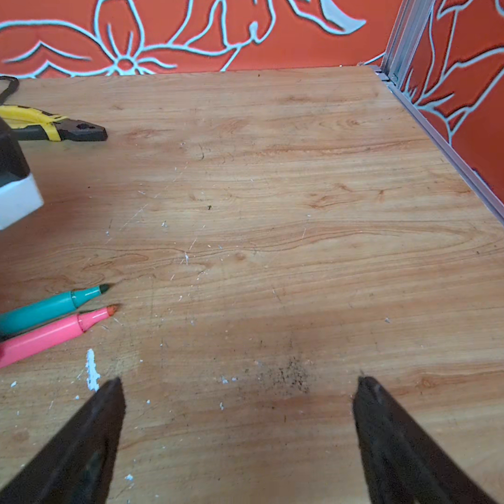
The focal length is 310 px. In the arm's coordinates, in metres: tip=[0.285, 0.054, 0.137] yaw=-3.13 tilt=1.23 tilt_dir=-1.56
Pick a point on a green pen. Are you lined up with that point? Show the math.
Green pen: at (21, 320)
Where the gripper would land if lowered vertically: (240, 462)
Offset right in the image ≈ -0.156 m
Offset up in the image ≈ 0.078 m
Image right, in the arm's axes = (cos(yaw), sin(yaw)) = (cos(-3.13), sin(-3.13)) = (-1.000, -0.012)
Image up, in the arm's axes = (-sin(yaw), cos(yaw)) = (0.012, -1.000)
Move = offset right × image right + offset up × image up = -0.156 × (-1.000, -0.012) + 0.078 × (0.012, -1.000) = (0.157, -0.076) m
Target = tip + move = (0.285, 0.054) + (0.157, -0.076) = (0.442, -0.022) m
Distance to move = √(0.157² + (-0.076)²) = 0.174 m
Lined up (within 0.02 m)? 0.174 ≥ 0.02, so no
